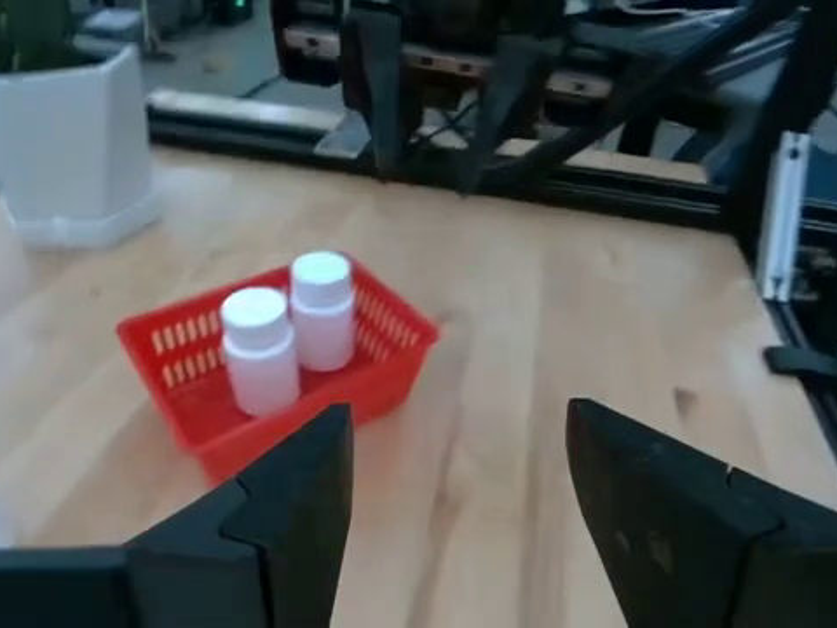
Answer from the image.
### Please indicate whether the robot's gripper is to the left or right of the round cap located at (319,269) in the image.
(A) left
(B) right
B

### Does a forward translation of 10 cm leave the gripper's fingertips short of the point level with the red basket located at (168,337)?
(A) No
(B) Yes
B

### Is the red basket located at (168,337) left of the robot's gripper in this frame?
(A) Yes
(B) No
A

